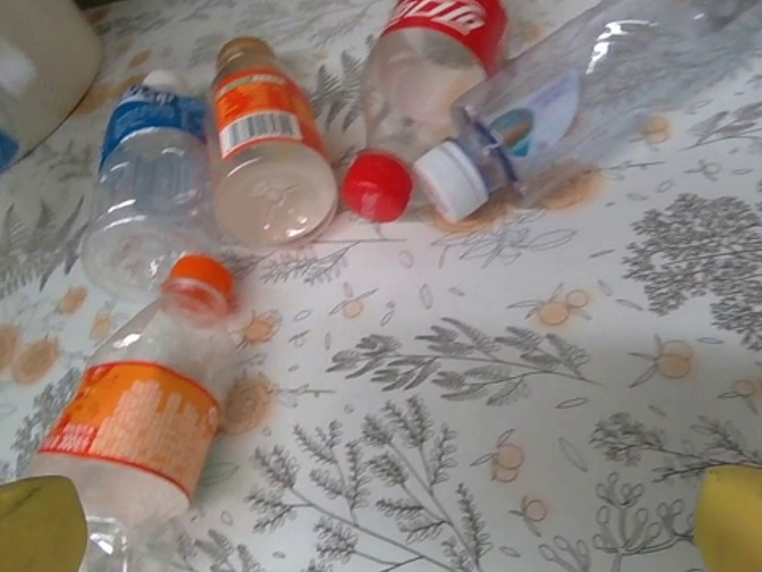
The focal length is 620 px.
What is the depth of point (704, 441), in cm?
20.0
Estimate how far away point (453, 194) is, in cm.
25.6
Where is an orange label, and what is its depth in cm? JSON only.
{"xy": [140, 415], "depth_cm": 22.8}
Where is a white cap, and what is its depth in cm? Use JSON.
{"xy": [445, 171], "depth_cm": 25.5}
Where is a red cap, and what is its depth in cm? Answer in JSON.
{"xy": [379, 179], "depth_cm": 26.5}
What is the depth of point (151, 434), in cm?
22.6
